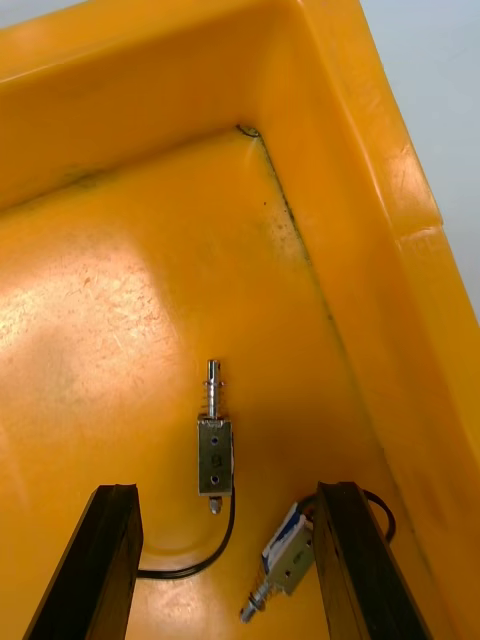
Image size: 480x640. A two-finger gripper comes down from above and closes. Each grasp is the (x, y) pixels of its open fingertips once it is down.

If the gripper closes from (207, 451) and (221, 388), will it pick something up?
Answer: No

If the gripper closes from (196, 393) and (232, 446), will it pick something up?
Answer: No

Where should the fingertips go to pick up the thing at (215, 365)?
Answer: [[172, 421], [256, 421]]

